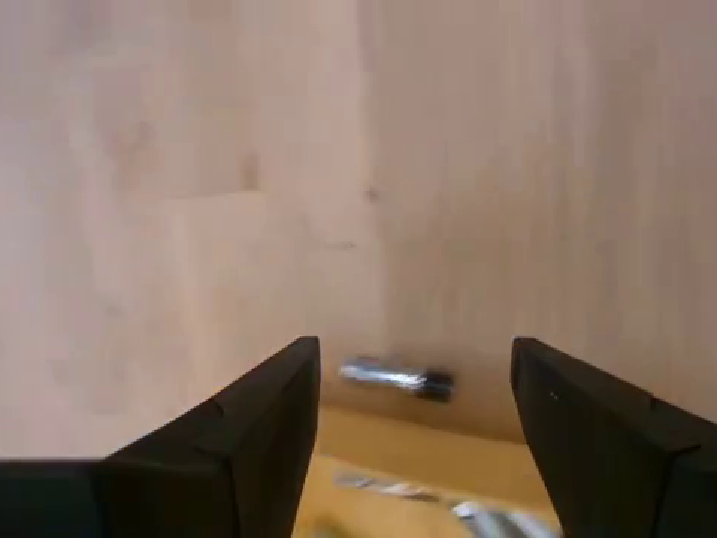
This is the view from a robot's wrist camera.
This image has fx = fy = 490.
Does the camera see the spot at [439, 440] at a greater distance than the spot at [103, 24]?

no

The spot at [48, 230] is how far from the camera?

24.0 cm

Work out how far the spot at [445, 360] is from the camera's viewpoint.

18.5 cm

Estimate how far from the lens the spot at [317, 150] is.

18.6 cm

